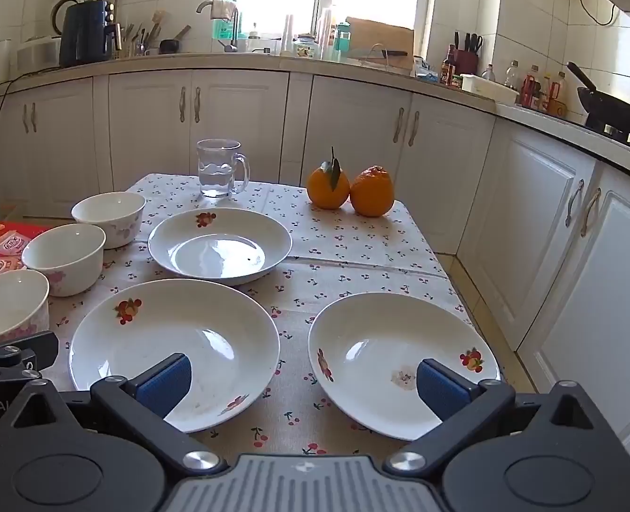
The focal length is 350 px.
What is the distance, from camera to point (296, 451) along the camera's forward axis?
224mm

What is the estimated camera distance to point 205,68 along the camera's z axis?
113.0 cm

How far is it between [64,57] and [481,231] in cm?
192.0

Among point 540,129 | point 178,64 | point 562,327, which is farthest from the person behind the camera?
point 178,64

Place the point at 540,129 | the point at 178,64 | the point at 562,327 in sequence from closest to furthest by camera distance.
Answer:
the point at 562,327 < the point at 540,129 < the point at 178,64

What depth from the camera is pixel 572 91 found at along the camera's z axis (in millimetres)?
1214

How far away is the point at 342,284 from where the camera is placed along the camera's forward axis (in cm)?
42.8

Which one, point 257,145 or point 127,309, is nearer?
point 127,309

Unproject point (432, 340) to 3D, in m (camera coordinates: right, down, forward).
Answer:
(0.121, 0.086, 0.342)

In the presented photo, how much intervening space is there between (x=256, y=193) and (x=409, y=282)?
0.341 metres

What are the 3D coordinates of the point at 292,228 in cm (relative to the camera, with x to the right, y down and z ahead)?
(-3.5, -4.3, 54.5)

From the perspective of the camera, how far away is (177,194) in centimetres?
61.0

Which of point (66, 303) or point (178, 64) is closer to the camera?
point (66, 303)

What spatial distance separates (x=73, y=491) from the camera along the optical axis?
0.037 metres

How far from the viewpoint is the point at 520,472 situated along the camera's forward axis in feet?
0.147

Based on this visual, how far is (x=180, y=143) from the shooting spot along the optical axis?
127.6 centimetres

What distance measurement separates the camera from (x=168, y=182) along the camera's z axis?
2.146 feet

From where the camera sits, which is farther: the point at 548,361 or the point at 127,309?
the point at 548,361

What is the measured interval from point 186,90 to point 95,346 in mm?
1198

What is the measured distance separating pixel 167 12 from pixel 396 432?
6.414 feet

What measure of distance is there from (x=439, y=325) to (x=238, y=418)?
221 millimetres

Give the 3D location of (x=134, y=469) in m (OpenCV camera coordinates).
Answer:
(-0.031, 0.036, 0.046)

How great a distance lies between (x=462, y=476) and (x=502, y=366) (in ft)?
4.033
